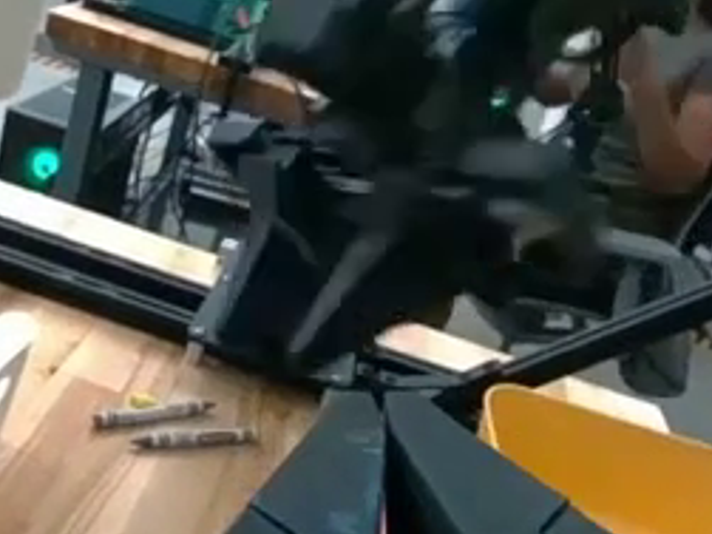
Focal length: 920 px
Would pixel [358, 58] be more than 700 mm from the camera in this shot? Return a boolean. False
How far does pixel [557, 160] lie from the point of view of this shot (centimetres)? Approximately 31.5 cm
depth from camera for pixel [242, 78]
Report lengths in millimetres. Approximately 1677 mm
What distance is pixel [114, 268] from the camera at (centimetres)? Approximately 74.2 cm
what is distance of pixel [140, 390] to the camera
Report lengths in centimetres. Approximately 62.4 cm
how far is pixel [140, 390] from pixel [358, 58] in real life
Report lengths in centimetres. Approximately 35.9 cm
